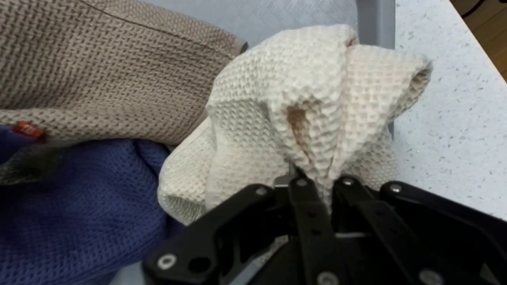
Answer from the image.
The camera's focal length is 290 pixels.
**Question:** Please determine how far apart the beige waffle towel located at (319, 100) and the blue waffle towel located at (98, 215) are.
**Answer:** 20cm

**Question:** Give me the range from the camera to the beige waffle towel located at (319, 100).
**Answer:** 12cm

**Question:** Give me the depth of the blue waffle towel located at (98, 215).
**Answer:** 23cm

